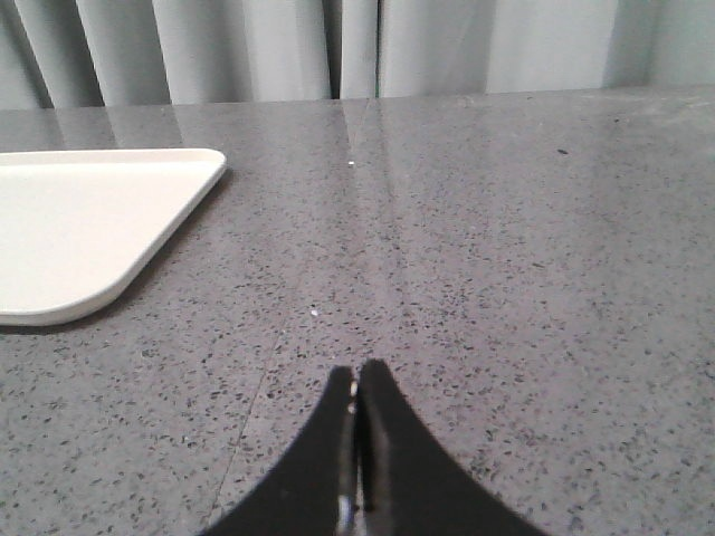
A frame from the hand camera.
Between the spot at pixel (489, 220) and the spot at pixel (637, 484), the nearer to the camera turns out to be the spot at pixel (637, 484).
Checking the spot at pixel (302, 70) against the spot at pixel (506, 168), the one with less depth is the spot at pixel (506, 168).
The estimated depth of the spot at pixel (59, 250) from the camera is 330mm.
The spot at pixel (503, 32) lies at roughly 606mm from the camera.
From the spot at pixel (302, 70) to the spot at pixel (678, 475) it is 535mm.
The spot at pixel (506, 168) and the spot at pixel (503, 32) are 271mm apart.
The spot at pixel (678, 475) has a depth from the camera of 173mm.
